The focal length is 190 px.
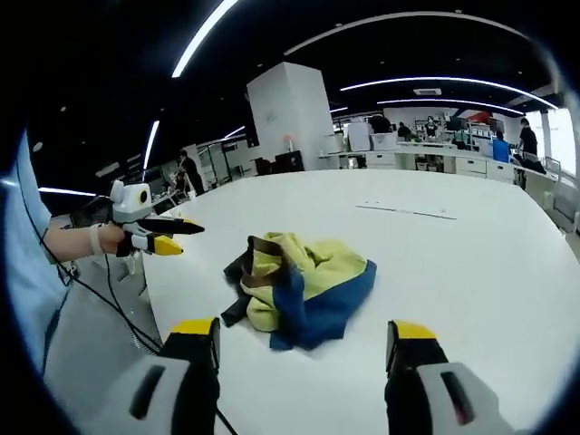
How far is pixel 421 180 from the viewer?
686mm

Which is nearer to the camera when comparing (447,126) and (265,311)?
(265,311)

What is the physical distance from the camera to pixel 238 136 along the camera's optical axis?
5181 mm

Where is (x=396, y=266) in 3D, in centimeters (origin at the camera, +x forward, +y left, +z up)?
(27.9, -15.4, -5.4)

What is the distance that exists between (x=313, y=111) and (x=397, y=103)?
3994 millimetres

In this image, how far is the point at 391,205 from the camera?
50.2 cm

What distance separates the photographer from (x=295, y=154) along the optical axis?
264.9 cm

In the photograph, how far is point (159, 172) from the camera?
4.54m

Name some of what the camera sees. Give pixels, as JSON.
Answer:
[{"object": "garment", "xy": [304, 281]}, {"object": "light blue sleeve", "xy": [27, 272]}, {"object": "cable", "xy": [120, 311]}]

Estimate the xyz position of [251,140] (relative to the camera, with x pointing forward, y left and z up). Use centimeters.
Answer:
(327.1, 94.1, 176.3)

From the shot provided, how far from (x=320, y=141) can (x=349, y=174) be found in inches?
87.54

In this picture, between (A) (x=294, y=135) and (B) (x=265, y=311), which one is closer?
(B) (x=265, y=311)

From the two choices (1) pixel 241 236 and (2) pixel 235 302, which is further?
(1) pixel 241 236

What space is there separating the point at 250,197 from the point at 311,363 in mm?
890

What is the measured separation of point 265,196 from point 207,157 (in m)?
5.46

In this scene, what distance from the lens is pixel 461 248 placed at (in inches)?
10.41

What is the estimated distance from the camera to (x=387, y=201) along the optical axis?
1.759 ft

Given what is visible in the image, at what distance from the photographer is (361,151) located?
2.22 meters
